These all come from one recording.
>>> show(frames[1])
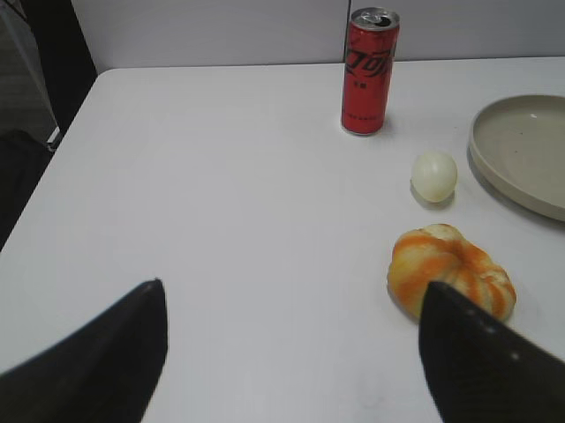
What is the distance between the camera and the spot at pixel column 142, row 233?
46.2 cm.
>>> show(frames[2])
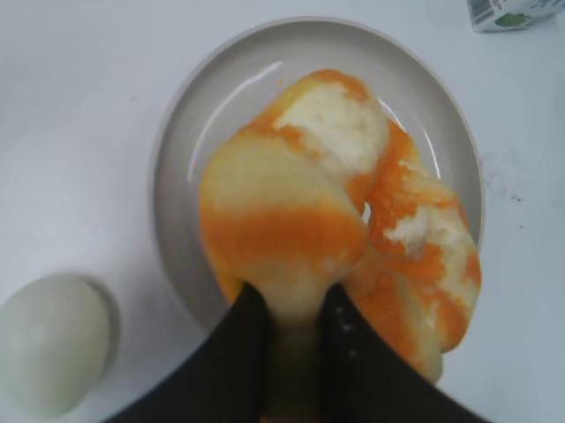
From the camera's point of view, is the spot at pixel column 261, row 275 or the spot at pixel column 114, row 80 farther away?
The spot at pixel column 114, row 80.
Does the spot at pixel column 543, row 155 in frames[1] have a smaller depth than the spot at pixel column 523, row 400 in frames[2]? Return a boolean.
False
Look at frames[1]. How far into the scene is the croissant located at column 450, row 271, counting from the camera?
35.9 cm.
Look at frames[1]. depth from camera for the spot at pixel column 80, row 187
51.4 cm.
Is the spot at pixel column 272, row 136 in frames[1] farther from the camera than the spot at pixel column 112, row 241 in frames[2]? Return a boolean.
True
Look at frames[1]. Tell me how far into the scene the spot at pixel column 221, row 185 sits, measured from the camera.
50.9 cm.
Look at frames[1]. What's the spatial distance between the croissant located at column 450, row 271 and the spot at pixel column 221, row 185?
26.9 cm.
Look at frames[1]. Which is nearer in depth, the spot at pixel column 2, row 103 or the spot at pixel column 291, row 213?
The spot at pixel column 291, row 213.
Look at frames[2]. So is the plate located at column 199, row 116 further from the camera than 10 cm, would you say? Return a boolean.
True
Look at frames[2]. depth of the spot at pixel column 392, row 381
7.3 cm.
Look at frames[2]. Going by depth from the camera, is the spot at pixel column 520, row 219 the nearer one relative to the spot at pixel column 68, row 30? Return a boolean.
False
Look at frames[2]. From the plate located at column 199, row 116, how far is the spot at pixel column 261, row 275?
16.7 cm.
